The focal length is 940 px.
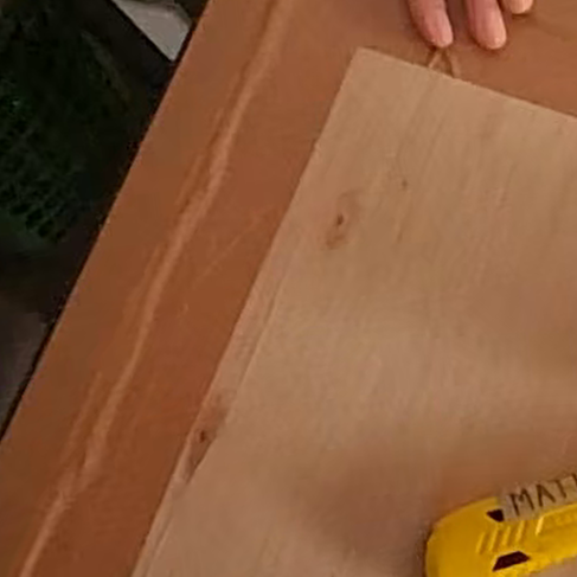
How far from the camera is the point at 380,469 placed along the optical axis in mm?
399

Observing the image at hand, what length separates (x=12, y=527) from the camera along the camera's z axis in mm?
415

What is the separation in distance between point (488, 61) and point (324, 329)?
145 millimetres

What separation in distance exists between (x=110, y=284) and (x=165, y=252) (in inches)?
1.06

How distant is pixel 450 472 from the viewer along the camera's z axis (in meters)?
0.393

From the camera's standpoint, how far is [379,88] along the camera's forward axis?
1.410 feet

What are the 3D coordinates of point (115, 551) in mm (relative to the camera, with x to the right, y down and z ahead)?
(-70, 109, 408)

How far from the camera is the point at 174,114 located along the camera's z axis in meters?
0.444

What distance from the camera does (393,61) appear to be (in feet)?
1.410

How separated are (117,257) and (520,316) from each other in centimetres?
17.9

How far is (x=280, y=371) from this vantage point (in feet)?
1.358

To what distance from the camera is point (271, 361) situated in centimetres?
41.5

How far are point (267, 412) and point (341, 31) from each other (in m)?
0.178

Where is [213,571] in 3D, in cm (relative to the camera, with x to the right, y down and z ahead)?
(-2.9, 11.7, 40.0)

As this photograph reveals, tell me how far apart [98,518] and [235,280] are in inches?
4.51

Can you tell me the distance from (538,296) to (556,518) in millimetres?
96

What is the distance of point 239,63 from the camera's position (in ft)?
1.461

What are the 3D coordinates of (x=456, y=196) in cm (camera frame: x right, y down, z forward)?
(7.6, -4.2, 41.7)
